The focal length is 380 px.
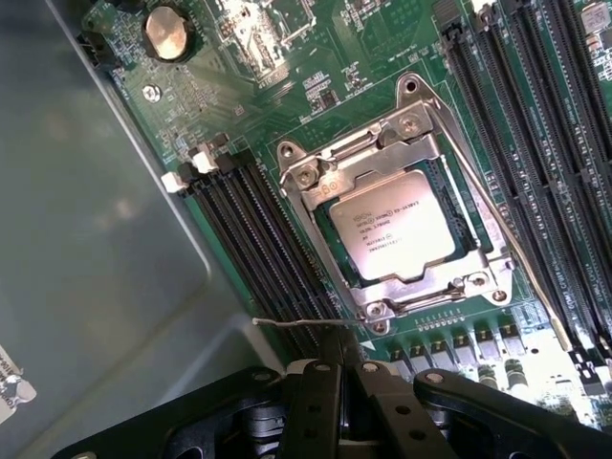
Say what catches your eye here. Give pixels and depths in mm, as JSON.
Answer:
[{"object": "cpu cover", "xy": [318, 185], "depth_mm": 156}, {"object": "case wall", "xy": [87, 249], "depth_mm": 139}, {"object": "coin battery", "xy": [166, 32], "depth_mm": 154}]

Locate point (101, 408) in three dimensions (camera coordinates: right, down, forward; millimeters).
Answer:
(-68, 58, 124)

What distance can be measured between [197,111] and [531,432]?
164mm

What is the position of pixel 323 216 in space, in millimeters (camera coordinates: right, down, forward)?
(8, -8, 166)

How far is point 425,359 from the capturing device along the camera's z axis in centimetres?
17.6

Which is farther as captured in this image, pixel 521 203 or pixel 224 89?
pixel 224 89

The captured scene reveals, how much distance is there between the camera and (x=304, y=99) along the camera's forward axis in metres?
0.15

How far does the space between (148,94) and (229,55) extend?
0.04m

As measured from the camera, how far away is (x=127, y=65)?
0.17 meters

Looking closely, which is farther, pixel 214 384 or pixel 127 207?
pixel 127 207

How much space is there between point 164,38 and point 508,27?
0.425 feet

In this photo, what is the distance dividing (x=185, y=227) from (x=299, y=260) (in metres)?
0.06

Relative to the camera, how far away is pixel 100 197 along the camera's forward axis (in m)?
0.15

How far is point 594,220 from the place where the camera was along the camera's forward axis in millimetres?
135

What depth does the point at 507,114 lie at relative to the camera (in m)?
0.13

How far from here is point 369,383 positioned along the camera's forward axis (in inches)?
3.91

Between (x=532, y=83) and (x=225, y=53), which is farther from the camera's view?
(x=225, y=53)

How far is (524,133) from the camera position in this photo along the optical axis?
0.430ft
